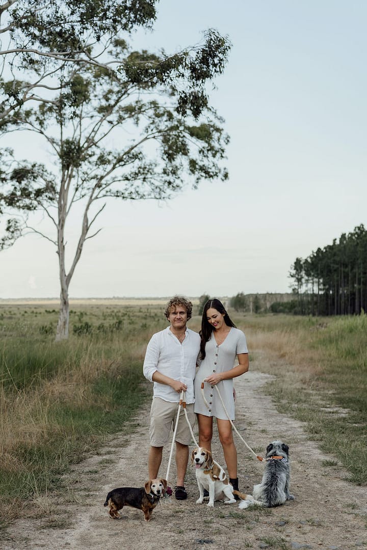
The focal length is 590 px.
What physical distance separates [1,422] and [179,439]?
3732 mm

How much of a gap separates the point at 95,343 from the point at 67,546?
1420cm

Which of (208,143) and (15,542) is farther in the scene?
(208,143)

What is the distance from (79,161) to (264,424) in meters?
18.0

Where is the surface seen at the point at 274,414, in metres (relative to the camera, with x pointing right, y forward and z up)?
(1.68, 10.95, -2.58)

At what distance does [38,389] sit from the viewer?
1148 cm

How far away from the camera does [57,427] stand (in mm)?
8547

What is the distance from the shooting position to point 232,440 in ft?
19.1

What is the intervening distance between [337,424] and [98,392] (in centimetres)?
472

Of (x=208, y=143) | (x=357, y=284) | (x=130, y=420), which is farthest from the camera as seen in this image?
(x=357, y=284)

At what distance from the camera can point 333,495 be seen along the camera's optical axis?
235 inches

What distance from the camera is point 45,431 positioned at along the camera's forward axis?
26.7ft

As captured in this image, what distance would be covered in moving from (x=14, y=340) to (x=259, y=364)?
7.89 meters

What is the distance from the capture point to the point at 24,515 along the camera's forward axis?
17.6 ft

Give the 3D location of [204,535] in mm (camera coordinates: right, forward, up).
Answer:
(171, 4789, -2104)

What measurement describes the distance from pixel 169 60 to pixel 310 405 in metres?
10.0

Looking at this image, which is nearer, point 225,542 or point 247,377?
point 225,542

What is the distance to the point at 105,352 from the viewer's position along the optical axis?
53.1ft

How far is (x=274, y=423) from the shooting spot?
9.98 metres

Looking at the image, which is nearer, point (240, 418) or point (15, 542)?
point (15, 542)

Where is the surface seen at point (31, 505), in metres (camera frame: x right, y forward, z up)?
(-1.44, 5.63, -2.19)

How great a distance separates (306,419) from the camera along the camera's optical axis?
10.3 m

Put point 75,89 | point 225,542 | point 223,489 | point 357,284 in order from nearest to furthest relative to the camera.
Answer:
point 225,542 < point 223,489 < point 75,89 < point 357,284
